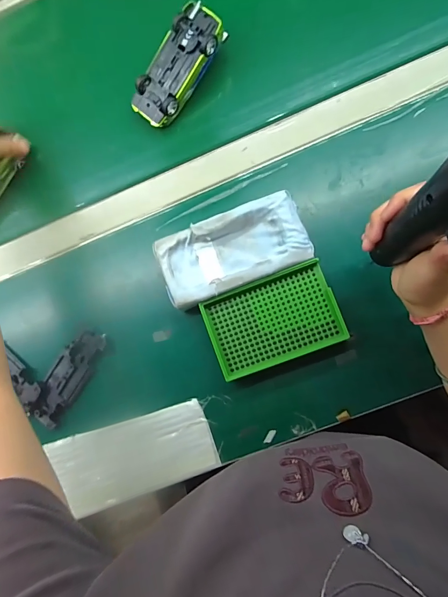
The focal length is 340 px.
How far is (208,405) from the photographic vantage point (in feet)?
1.280

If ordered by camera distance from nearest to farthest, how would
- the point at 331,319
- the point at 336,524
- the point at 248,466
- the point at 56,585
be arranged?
1. the point at 56,585
2. the point at 336,524
3. the point at 248,466
4. the point at 331,319

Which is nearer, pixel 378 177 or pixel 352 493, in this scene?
pixel 352 493

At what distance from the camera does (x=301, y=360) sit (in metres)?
0.384

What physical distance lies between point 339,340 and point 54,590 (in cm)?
30.0

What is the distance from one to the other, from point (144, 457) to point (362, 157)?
42.4 cm

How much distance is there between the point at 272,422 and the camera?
380mm

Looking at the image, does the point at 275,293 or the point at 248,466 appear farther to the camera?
the point at 275,293

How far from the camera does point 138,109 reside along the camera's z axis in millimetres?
418

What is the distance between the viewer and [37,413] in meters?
0.403

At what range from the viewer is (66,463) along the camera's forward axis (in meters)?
0.398

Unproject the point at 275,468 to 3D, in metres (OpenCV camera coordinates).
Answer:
(0.041, 0.135, 0.273)

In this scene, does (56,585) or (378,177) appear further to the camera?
(378,177)

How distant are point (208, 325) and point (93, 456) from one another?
20.7 centimetres

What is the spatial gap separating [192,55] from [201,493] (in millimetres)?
443

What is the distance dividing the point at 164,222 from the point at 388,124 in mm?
280

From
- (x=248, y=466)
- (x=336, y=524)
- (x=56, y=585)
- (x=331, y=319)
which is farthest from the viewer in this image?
(x=331, y=319)

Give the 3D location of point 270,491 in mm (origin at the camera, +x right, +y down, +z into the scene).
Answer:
(35, 145, 258)

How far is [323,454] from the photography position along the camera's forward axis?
0.924ft

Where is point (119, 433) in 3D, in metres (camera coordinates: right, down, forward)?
(-0.122, 0.158, 0.402)

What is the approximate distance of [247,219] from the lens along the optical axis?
0.376 m

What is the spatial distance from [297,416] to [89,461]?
0.245 metres

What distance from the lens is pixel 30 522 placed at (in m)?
0.222
